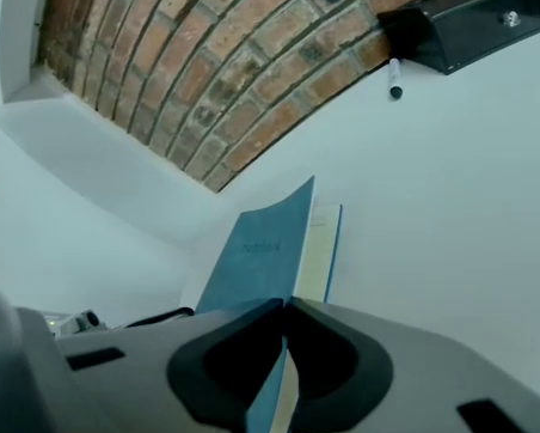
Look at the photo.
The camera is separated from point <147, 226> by 15 inches.
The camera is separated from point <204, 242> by 16 inches.
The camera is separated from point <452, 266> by 3 inches.
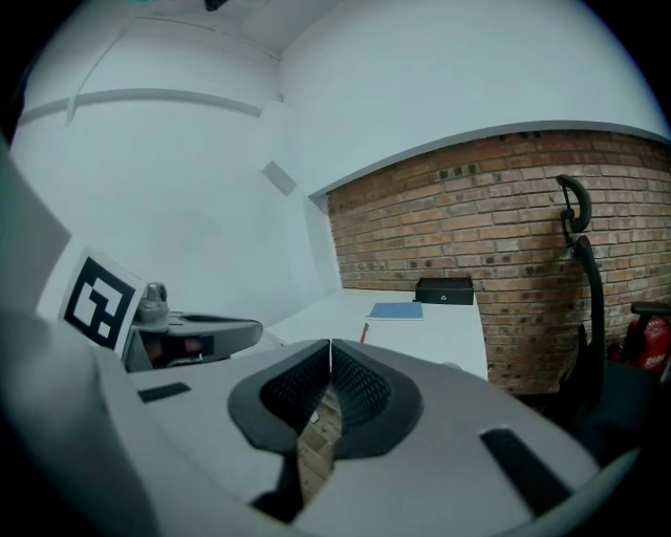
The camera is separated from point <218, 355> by 5 inches.
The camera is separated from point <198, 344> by 4 inches.
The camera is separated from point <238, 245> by 31 inches.
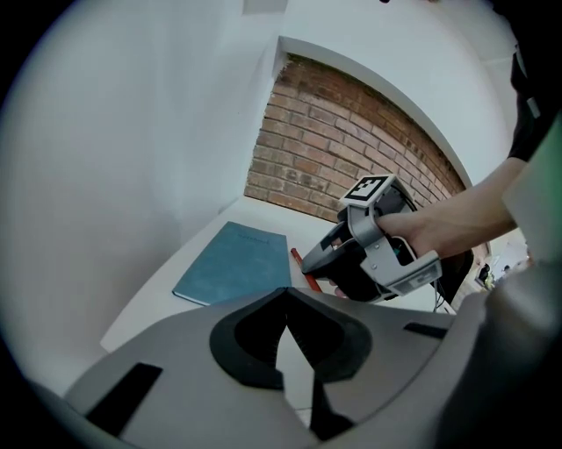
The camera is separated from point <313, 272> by 8 inches.
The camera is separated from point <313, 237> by 16 inches.
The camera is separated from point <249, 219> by 15 inches.
